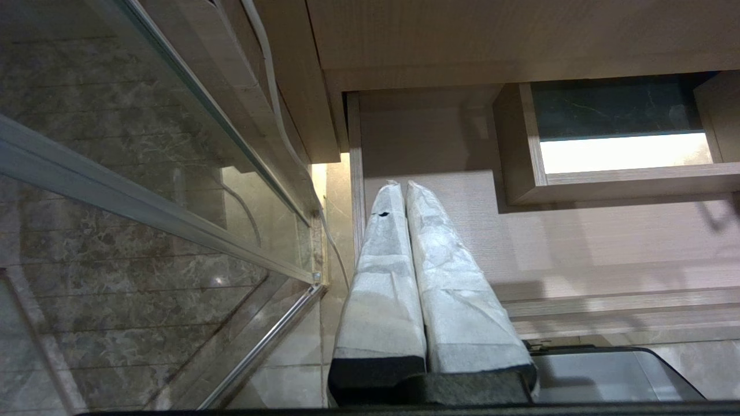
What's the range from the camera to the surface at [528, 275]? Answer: ~37.1 centimeters
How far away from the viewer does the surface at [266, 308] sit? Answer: ~44.9 centimeters
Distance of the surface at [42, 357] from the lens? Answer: ~41.0 centimeters
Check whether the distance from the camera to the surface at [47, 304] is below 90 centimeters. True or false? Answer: true
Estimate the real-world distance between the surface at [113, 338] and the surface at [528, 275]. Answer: ~45.9 centimeters
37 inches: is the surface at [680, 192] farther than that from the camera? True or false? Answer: false
